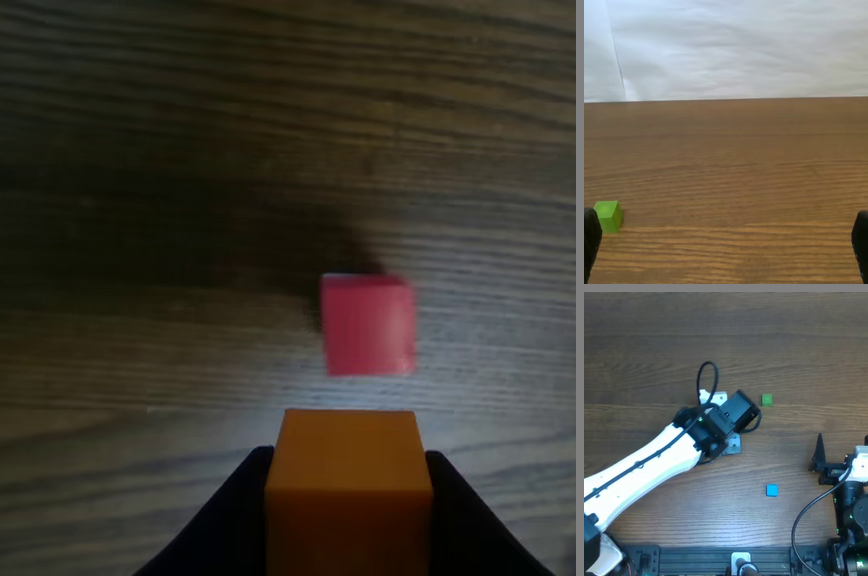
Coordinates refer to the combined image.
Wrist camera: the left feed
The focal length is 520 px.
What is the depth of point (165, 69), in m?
0.180
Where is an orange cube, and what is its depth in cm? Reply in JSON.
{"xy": [349, 461], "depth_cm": 8.7}
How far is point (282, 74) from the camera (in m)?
0.183
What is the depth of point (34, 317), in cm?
18.9
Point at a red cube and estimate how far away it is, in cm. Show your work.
Location: (367, 325)
Edge pixels: (322, 324), (415, 324)
Size in pixels = 415 - 322 = 93 px
True size ~ 2.8 cm
Distance from the camera = focal length * true size / size in pixels = 520 * 2.8 / 93 = 15.7 cm
